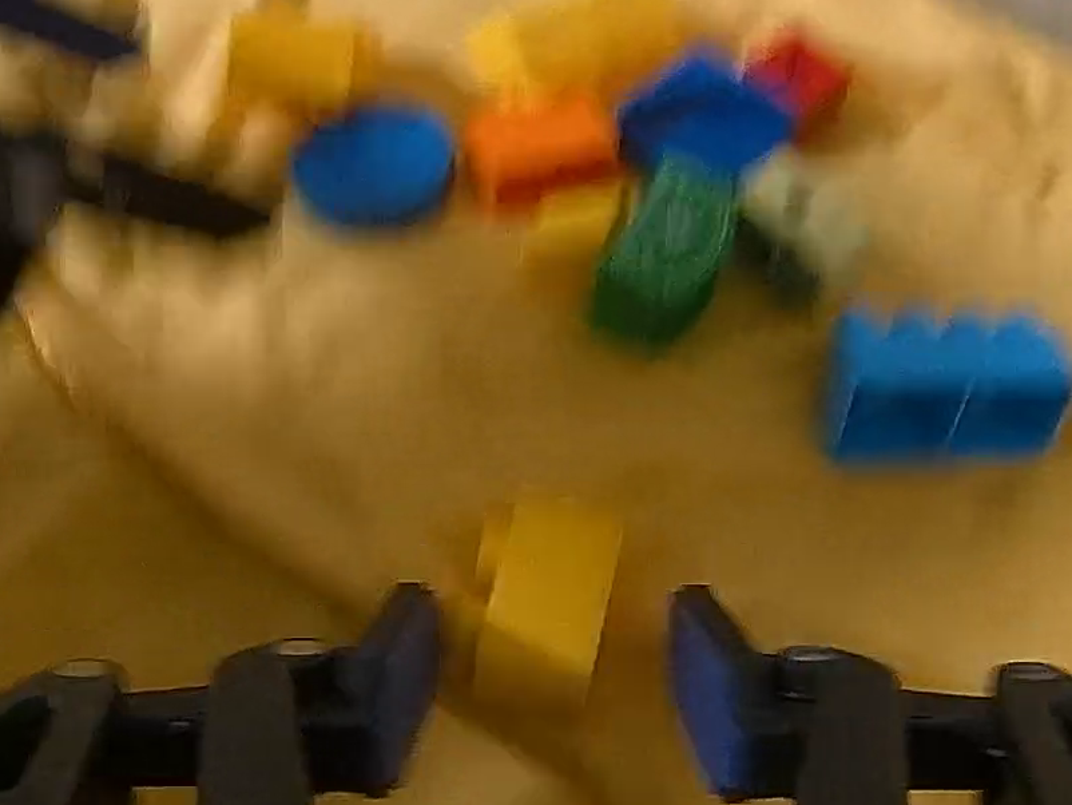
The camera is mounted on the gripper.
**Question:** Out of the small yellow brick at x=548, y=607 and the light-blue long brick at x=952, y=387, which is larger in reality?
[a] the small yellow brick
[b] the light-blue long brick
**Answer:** b

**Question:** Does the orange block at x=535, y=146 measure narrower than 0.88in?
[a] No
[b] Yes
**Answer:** a

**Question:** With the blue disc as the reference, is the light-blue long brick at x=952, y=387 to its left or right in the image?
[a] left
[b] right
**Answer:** b

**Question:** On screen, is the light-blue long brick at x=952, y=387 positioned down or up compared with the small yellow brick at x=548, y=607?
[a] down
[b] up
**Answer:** b

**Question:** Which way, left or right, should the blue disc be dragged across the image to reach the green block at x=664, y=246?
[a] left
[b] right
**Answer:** b

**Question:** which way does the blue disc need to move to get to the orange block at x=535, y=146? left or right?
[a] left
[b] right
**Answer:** b

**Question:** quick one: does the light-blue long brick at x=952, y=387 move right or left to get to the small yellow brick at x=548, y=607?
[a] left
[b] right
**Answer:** a

